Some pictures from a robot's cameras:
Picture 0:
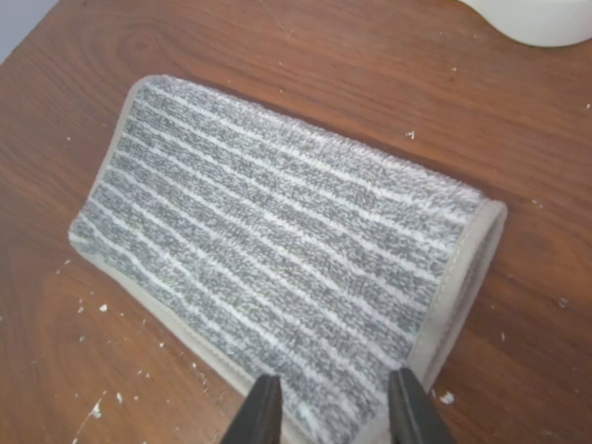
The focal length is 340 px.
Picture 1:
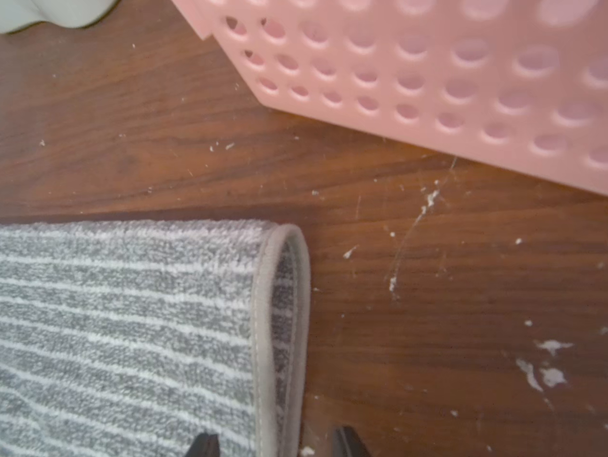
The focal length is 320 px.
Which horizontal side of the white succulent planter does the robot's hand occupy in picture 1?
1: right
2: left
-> 1
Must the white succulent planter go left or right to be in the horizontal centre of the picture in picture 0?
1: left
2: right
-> 1
